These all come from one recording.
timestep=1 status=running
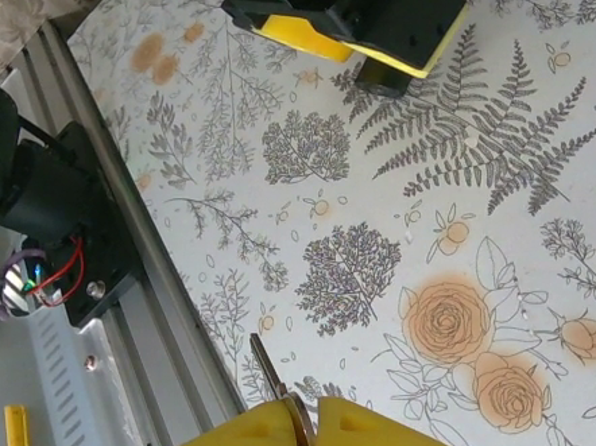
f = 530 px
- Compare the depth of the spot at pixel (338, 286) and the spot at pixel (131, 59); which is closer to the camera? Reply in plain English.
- The spot at pixel (338, 286) is closest.
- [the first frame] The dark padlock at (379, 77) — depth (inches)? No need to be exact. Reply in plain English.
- I'd say 12 inches.
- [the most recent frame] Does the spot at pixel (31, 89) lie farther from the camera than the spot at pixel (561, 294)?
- Yes.
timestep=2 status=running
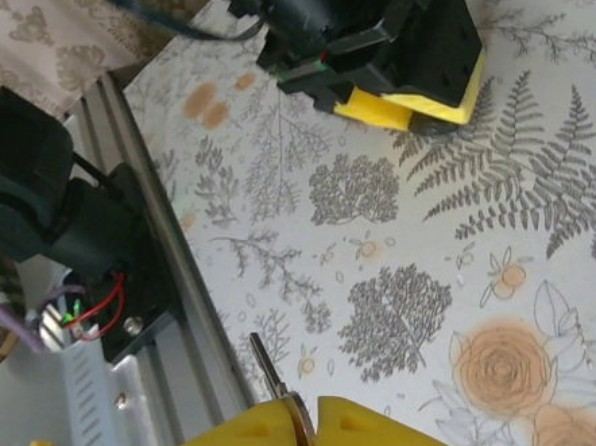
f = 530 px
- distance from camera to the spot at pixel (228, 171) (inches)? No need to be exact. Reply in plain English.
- About 16 inches from the camera.
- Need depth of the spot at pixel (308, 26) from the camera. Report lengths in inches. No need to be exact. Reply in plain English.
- Somewhere near 9 inches.
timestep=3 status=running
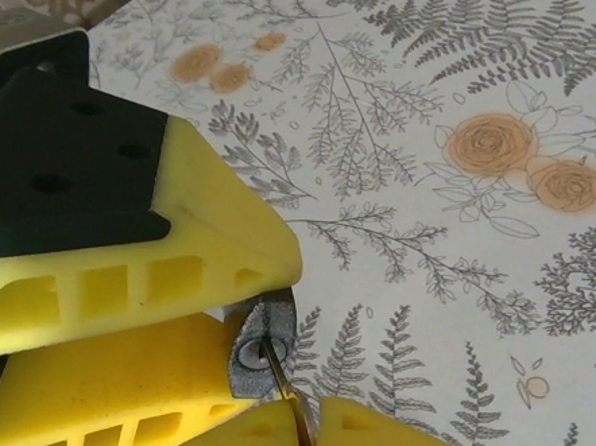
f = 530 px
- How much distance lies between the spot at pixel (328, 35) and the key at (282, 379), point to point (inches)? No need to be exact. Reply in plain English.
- Straight line: 11 inches.
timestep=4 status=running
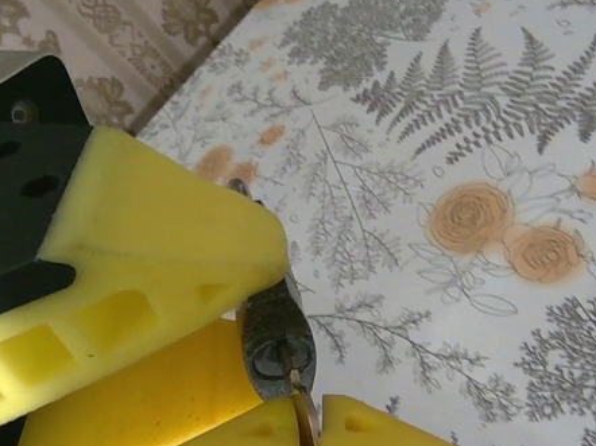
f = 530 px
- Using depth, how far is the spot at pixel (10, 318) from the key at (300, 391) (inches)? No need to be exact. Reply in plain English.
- approx 2 inches
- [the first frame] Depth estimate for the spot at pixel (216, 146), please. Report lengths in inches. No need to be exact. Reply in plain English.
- 15 inches.
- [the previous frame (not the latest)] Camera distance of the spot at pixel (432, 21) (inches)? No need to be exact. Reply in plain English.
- The spot at pixel (432, 21) sits about 12 inches away.
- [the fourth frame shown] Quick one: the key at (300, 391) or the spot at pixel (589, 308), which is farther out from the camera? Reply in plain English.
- The spot at pixel (589, 308) is further away.
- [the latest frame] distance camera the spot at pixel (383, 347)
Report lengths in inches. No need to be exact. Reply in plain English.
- The spot at pixel (383, 347) sits about 9 inches away.
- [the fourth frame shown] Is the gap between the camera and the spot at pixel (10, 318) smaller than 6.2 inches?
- Yes.
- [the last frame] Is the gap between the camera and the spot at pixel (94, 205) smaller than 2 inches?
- No.
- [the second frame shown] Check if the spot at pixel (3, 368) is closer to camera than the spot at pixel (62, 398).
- No.
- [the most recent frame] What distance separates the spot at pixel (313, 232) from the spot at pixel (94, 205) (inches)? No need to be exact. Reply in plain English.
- My estimate is 9 inches.
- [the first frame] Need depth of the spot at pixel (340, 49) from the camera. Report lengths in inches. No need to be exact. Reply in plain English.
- Its depth is about 11 inches.
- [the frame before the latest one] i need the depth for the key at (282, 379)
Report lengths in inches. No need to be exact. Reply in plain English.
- About 4 inches from the camera.
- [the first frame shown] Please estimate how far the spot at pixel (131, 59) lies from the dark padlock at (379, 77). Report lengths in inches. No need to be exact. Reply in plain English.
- Approximately 11 inches.
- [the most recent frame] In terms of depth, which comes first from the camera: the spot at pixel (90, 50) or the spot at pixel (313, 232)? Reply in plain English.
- That would be the spot at pixel (313, 232).
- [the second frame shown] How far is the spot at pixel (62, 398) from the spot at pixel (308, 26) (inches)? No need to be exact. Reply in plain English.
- About 13 inches apart.
